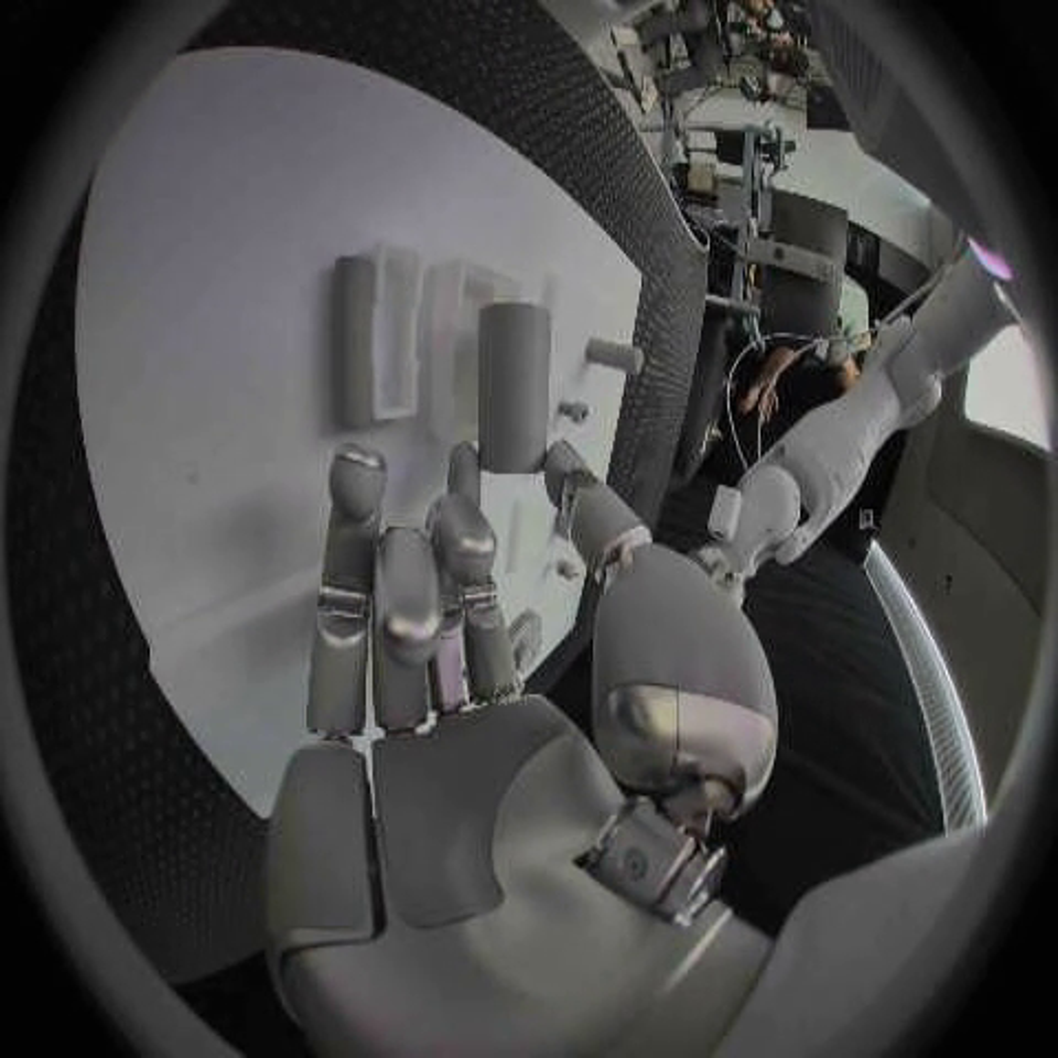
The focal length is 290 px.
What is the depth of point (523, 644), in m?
0.272
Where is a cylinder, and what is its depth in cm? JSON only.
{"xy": [512, 336], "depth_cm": 11.1}
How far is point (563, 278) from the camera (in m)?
0.171
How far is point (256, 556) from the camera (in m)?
0.089
